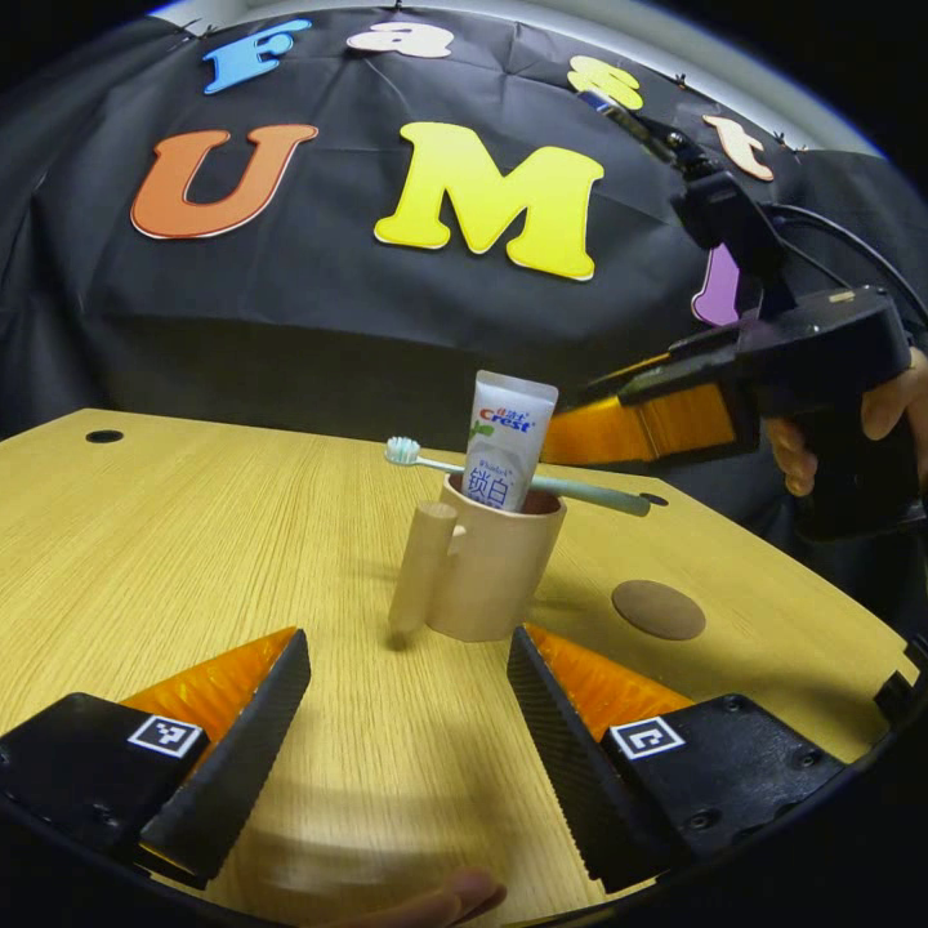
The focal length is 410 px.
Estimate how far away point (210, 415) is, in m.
0.538
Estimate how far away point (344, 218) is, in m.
0.454
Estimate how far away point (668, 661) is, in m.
0.207
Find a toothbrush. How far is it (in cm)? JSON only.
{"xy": [637, 504], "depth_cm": 18.7}
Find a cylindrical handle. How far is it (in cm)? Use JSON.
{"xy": [437, 517], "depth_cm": 16.9}
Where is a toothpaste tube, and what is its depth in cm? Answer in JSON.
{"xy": [511, 401], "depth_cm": 17.9}
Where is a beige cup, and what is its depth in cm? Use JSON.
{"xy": [465, 588], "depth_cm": 20.3}
